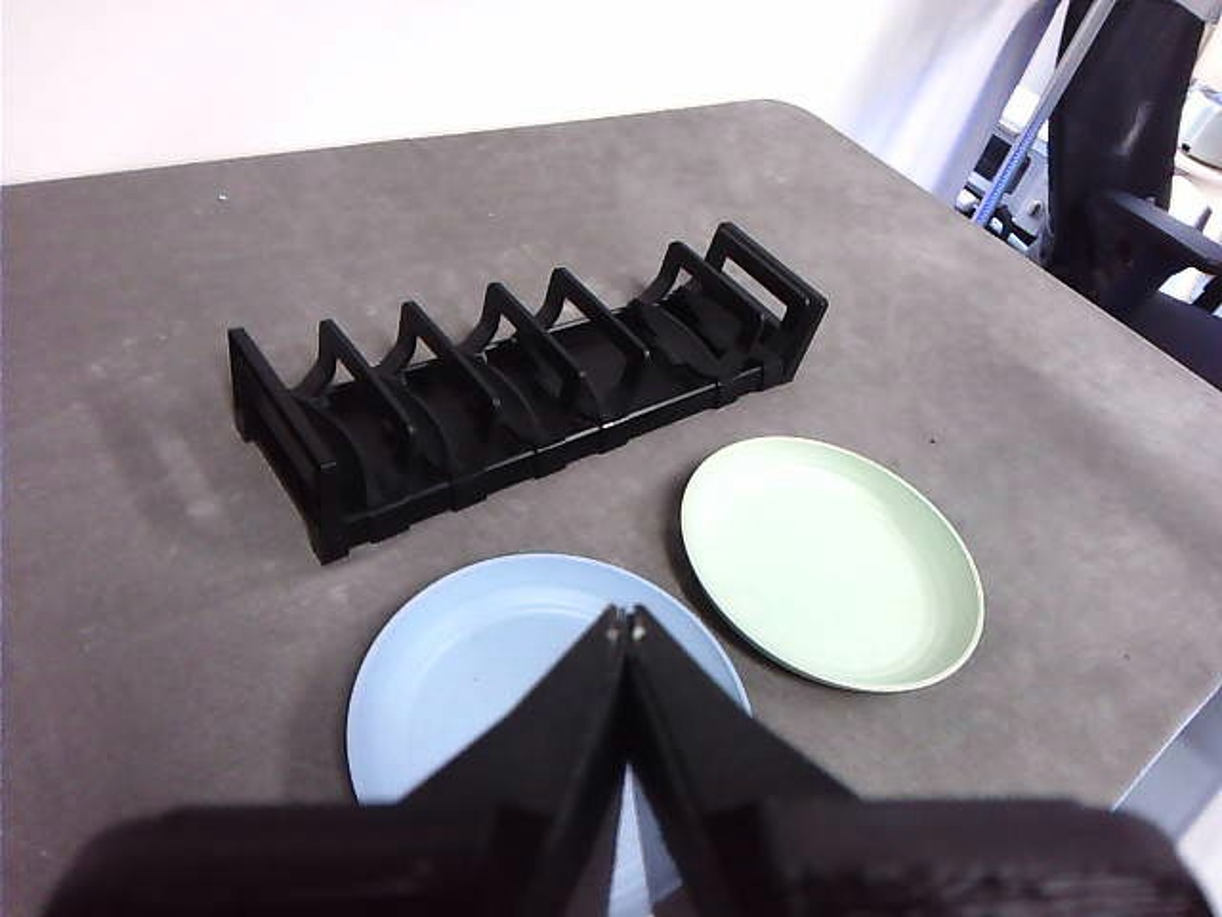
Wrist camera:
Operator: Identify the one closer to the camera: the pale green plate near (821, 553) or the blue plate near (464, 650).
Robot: the blue plate
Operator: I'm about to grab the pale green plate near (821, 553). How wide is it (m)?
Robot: 0.200 m
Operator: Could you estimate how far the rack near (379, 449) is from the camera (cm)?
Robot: 51.5 cm
